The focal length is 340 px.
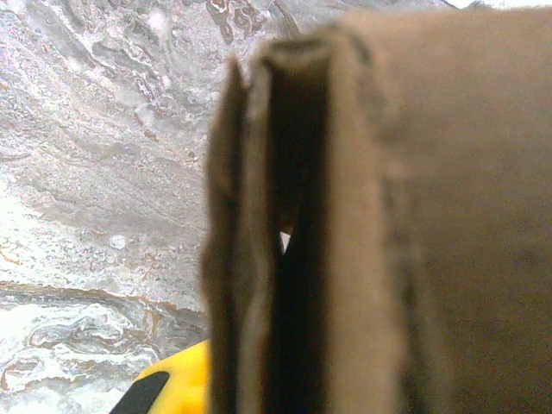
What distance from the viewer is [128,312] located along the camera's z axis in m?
0.241

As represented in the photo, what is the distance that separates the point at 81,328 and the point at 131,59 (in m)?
0.196

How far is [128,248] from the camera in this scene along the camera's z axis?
244 mm

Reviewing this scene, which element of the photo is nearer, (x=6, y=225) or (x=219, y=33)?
(x=6, y=225)

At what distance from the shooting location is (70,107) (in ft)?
0.760

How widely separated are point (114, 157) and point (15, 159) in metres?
0.058

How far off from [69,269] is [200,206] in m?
0.100

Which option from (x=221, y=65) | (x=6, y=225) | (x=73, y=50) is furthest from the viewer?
(x=221, y=65)

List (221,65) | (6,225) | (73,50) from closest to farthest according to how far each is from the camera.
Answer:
(6,225)
(73,50)
(221,65)

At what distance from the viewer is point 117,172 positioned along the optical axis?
9.58 inches

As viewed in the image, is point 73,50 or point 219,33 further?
point 219,33

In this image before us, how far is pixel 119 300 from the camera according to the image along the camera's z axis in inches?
9.42

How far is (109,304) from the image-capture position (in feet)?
0.774

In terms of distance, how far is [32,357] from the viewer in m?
0.214

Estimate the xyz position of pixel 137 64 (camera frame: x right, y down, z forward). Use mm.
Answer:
(-108, -108, 254)

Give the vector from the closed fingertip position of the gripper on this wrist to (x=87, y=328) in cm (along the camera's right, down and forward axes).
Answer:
(-13.3, 4.7, 13.6)

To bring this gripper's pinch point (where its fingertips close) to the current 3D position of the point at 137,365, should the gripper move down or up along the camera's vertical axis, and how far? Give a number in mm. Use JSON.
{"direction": "down", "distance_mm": 79}

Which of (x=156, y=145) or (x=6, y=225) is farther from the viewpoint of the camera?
(x=156, y=145)

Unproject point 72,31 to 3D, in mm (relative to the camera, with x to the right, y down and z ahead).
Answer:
(-145, -124, 235)

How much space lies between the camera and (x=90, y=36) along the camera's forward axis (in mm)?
240

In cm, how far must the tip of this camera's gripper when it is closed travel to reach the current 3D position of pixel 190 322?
19.1

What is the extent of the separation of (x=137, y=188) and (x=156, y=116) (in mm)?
58

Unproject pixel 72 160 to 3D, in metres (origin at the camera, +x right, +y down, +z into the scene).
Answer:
(-0.143, -0.032, 0.230)

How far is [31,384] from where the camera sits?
21.3cm

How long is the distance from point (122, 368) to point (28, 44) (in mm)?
230

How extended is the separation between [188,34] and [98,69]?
77 mm
